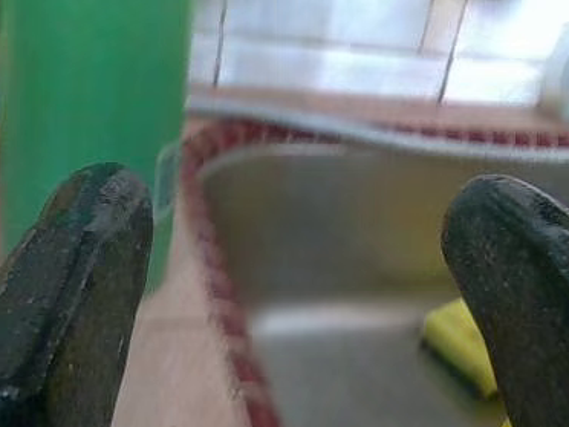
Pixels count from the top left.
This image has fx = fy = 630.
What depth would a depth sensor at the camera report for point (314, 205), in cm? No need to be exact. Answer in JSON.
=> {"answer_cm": 42}
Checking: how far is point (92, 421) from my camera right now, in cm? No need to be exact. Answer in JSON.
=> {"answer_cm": 7}
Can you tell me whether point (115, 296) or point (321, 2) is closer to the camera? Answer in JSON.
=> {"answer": "point (115, 296)"}
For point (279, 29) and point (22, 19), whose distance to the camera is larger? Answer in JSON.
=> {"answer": "point (279, 29)"}
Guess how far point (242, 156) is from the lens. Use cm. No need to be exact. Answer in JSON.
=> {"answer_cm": 37}
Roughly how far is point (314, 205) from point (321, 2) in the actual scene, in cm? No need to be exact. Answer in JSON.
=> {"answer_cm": 15}
